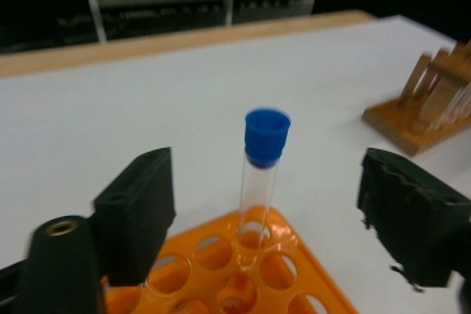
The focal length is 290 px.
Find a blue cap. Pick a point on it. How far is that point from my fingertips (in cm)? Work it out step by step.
Where the fingertips would meet: at (264, 176), depth ≈ 11.4 cm
Blue cap: at (268, 122), depth ≈ 10.6 cm
Forward = object depth − fingertip depth = 10.6 − 11.4 = -0.8 cm
Right of the fingertips ≈ 0.1 cm
Down from the fingertips ≈ -2.1 cm
Total distance = √(forward² + right² + down²) = √((-0.8)² + 0.1² + (-2.1)²) = 2.2 cm
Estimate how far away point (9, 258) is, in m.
0.173
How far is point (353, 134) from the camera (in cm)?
29.2
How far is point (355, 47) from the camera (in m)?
0.449
